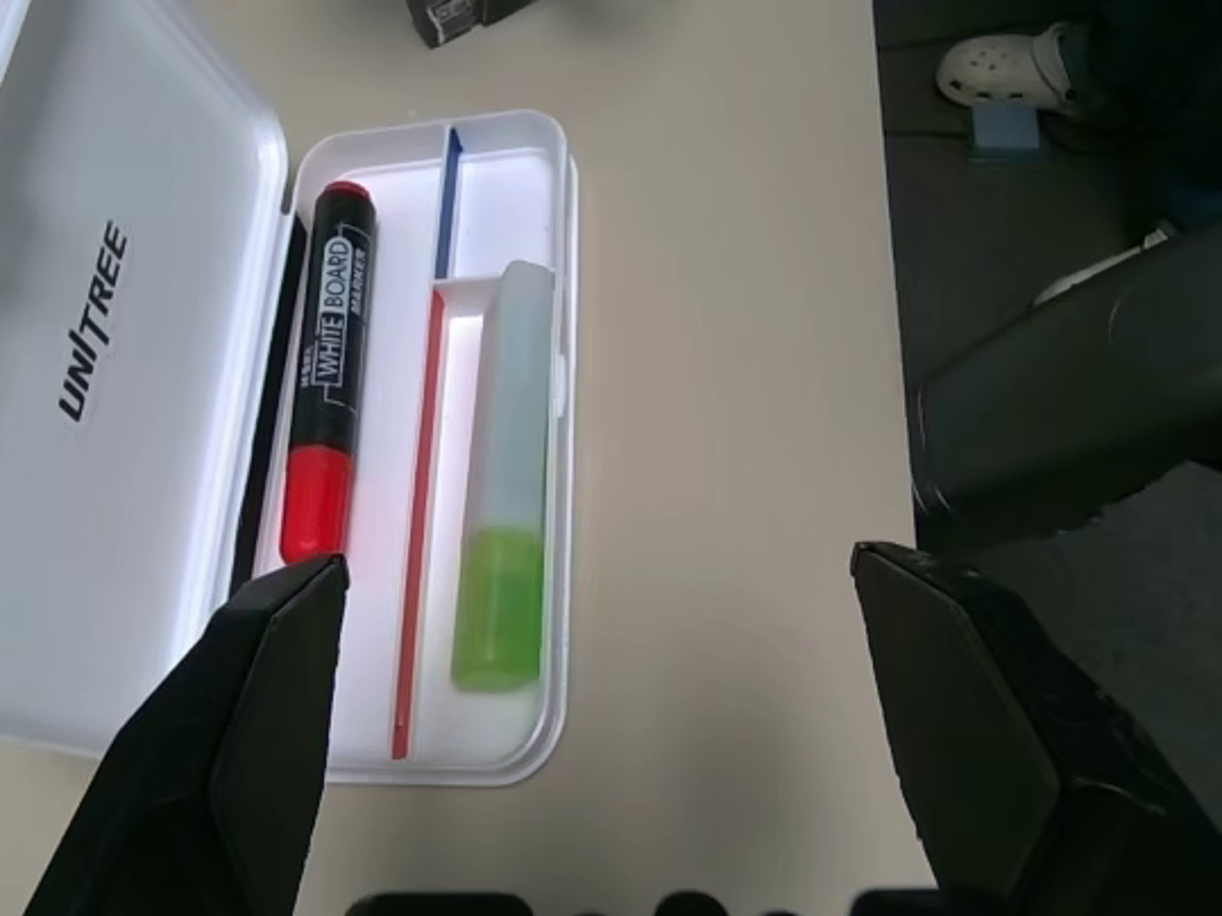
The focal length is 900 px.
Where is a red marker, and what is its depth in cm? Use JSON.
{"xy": [338, 284], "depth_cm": 25.6}
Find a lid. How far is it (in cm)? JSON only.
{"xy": [21, 538], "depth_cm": 18.7}
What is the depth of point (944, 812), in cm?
9.5
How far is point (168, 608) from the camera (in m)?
0.22
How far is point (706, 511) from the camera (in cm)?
22.5
